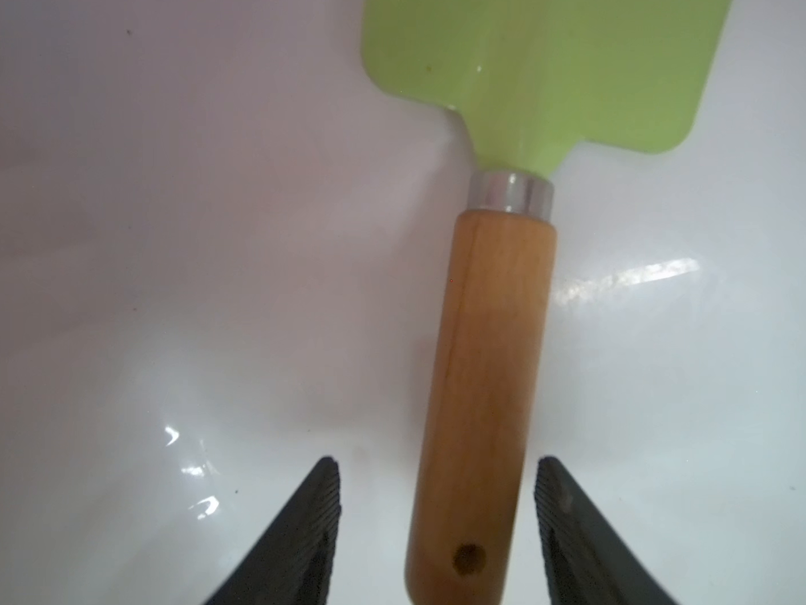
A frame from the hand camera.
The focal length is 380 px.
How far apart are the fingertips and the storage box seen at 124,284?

~0.103m

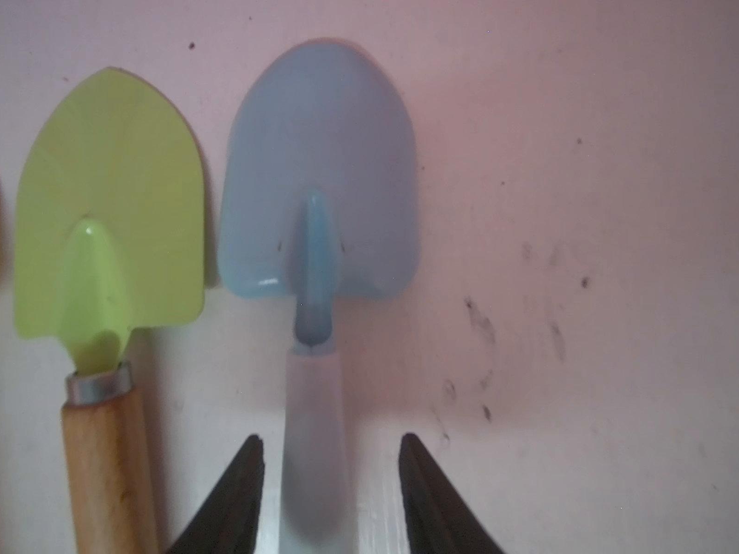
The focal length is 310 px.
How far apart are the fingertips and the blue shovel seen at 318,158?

~0.085m

